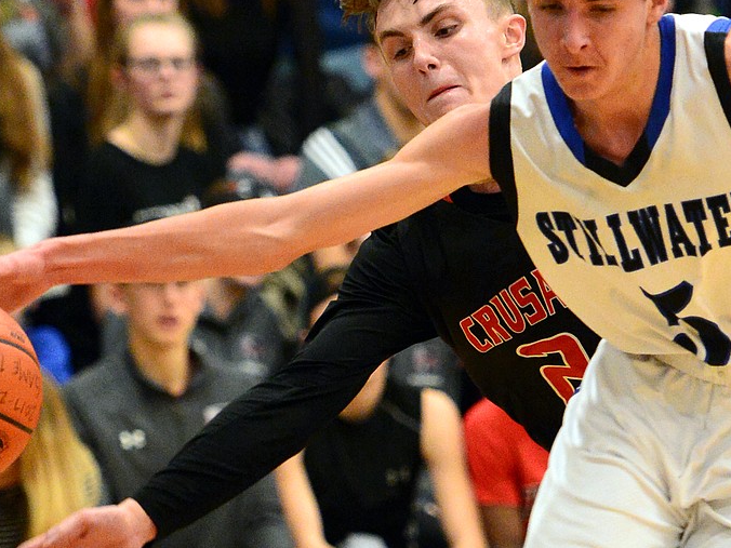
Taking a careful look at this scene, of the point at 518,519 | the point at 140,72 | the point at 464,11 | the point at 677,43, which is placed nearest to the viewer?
the point at 677,43

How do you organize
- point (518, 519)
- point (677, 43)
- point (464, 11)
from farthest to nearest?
point (518, 519) → point (464, 11) → point (677, 43)

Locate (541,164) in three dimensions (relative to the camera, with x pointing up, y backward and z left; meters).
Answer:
(0.22, -6.59, -0.35)

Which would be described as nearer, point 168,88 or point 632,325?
point 632,325

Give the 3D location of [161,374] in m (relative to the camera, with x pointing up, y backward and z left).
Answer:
(-0.34, -11.34, 0.69)

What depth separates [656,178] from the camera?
21.1 feet

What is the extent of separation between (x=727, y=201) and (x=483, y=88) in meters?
1.68

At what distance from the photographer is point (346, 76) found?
16610mm

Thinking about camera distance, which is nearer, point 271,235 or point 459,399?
point 271,235

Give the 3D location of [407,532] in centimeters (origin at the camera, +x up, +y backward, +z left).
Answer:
(-89, -1147, -14)

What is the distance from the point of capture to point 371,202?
6.49m

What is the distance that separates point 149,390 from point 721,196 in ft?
16.8

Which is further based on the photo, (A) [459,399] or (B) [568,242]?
(A) [459,399]

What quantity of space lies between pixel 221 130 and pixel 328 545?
9.67 feet

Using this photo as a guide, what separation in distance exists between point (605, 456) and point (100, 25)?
757 cm

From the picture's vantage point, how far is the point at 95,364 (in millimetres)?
12136

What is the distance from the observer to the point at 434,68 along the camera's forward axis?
7862mm

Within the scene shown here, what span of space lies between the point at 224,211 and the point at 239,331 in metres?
5.93

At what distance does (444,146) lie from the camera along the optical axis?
658cm

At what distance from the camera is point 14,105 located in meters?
13.2

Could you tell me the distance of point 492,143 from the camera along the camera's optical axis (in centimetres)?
660

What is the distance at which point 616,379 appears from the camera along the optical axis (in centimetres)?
694

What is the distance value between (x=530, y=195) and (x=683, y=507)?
70 cm
